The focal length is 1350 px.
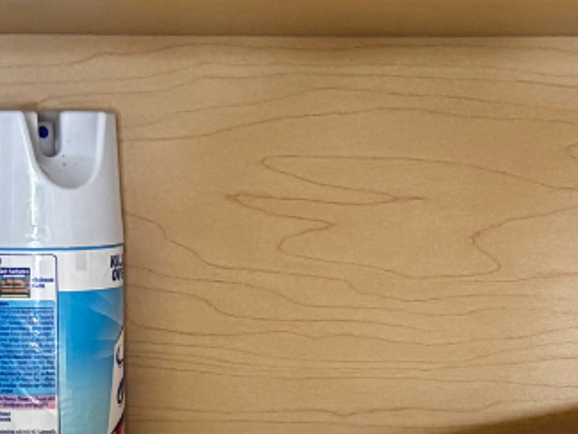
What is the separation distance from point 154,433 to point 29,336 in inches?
6.0

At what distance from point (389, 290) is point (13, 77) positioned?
0.28 m

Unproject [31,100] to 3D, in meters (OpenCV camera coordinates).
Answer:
(-0.17, -0.07, 0.91)

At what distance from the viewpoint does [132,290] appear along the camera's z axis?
909mm

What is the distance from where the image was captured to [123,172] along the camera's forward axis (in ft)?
2.96

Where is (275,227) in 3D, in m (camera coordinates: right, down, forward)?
(-0.01, 0.01, 0.89)

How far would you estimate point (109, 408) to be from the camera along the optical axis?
0.83 meters

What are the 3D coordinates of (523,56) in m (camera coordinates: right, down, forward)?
(0.15, -0.10, 0.85)

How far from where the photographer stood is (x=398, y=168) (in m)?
0.87

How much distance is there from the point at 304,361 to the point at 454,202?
14 centimetres

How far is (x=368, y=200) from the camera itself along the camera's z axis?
0.88 meters

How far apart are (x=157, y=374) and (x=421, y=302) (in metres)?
0.18

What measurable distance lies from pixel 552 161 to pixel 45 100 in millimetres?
330

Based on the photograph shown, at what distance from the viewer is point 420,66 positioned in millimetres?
868

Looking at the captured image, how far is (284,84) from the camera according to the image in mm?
884

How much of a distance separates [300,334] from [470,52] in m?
0.21

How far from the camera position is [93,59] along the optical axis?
90 cm

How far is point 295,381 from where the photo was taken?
0.90 meters
